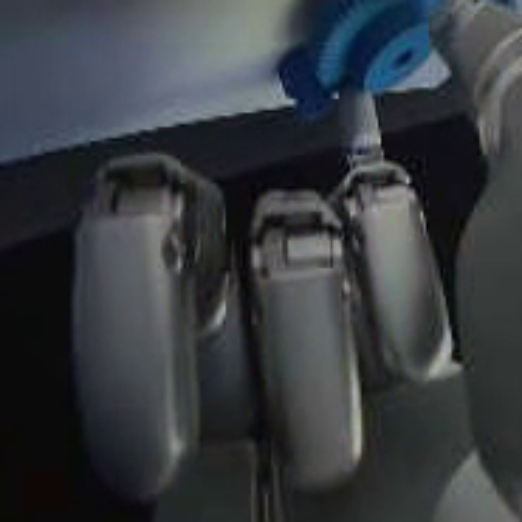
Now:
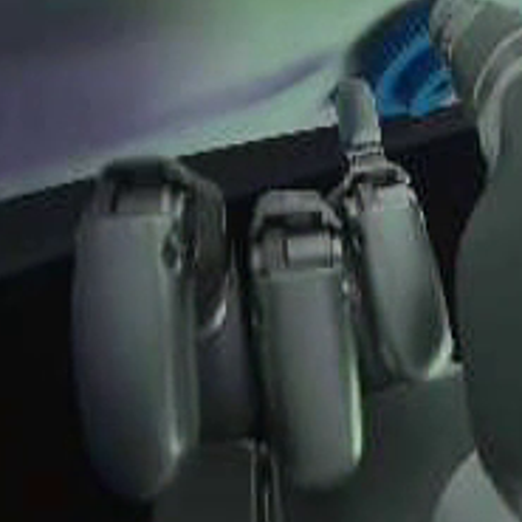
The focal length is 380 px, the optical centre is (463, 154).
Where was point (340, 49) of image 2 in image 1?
[280, 11]
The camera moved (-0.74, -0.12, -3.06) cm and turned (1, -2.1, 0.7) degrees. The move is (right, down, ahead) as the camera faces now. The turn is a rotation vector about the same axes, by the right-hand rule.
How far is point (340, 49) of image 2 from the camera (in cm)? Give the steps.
Same point in image 1: (280, 11)
Lens distortion: too large to triangulate
Estimated depth ≈ 15.1 cm
